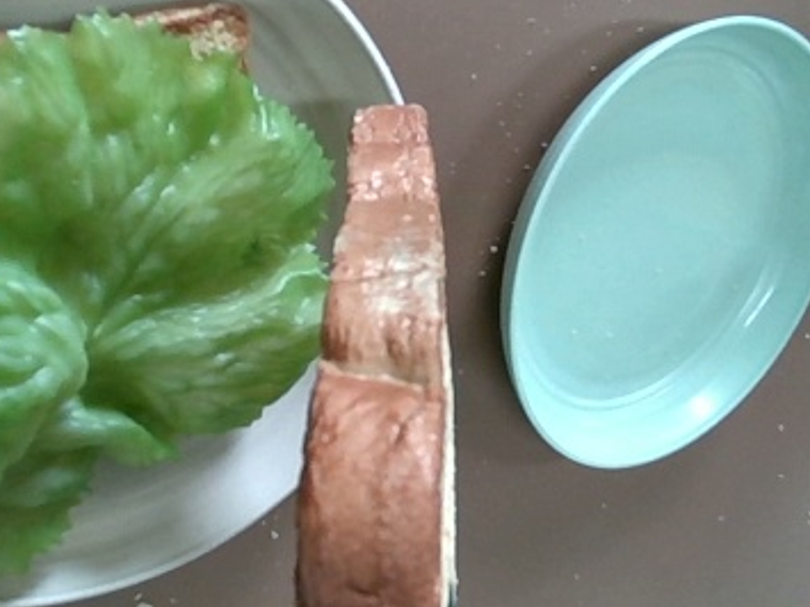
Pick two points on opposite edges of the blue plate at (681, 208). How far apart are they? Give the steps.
Physical span ≈ 19.3 cm
Edges: (565, 453), (780, 24)
Span in the image = √((780 − 565)² + (453 − 24)²) = 480 px
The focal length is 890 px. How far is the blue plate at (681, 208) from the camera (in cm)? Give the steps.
Depth = focal length × physical span ÷ span in the image = 890 × 19.3 ÷ 480 = 35.8 cm
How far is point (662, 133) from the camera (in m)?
0.363
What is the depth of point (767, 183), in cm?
41.4
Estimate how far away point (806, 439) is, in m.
0.553
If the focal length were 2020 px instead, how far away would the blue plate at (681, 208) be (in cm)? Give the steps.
Depth = focal length × physical span ÷ span in the image = 2020 × 19.3 ÷ 480 = 81.2 cm
